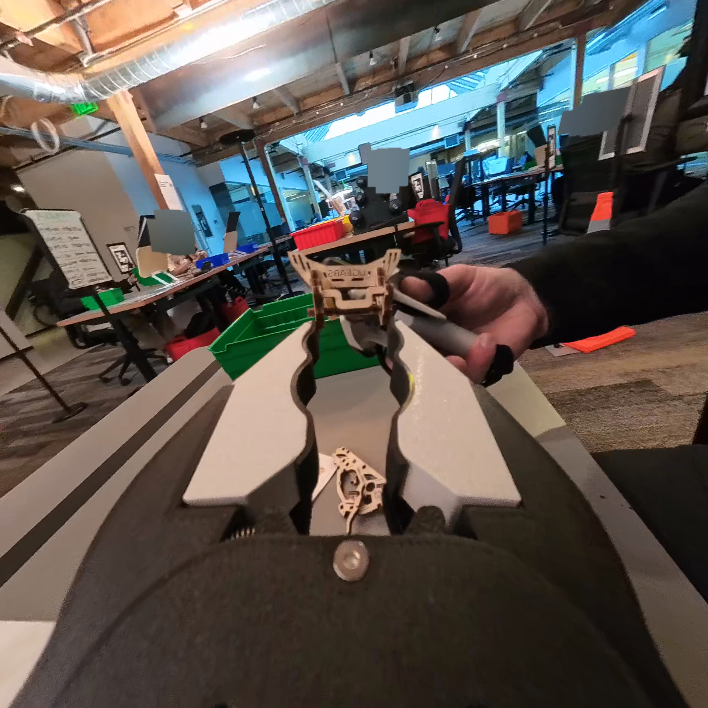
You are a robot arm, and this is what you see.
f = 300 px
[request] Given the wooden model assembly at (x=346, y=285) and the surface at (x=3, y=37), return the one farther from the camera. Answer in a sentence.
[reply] Of the wooden model assembly at (x=346, y=285) and the surface at (x=3, y=37), the one sitting further away is the surface at (x=3, y=37).
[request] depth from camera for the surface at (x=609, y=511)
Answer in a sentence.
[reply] The range from the camera to the surface at (x=609, y=511) is 22 cm.
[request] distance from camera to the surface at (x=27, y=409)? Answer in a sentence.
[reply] From the lens, the surface at (x=27, y=409) is about 284 cm away.
